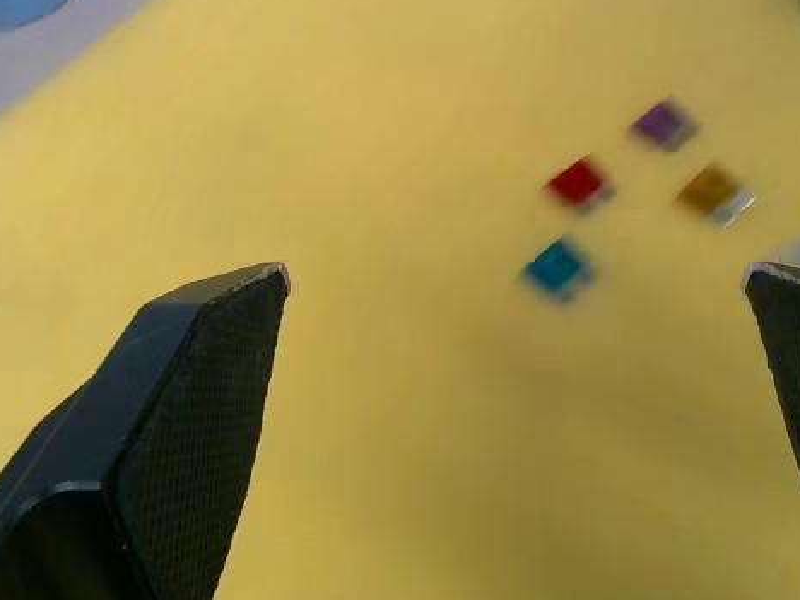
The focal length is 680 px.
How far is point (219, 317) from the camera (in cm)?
7.6
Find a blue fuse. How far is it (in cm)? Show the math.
Pixel: (558, 272)
Edge pixels: (541, 289), (581, 254)
Apparent span = √((581 - 541)² + (289 - 254)²) = 53 px
Physical span ≈ 1.8 cm
Distance from the camera = focal length × physical span / apparent span = 680 × 1.8 / 53 = 23.1 cm
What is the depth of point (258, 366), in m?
0.09
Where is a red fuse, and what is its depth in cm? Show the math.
Pixel: (580, 183)
Edge pixels: (562, 201), (601, 173)
Apparent span = √((601 - 562)² + (201 - 173)²) = 48 px
Physical span ≈ 1.7 cm
Distance from the camera = focal length × physical span / apparent span = 680 × 1.7 / 48 = 24.1 cm
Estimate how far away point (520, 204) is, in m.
0.24
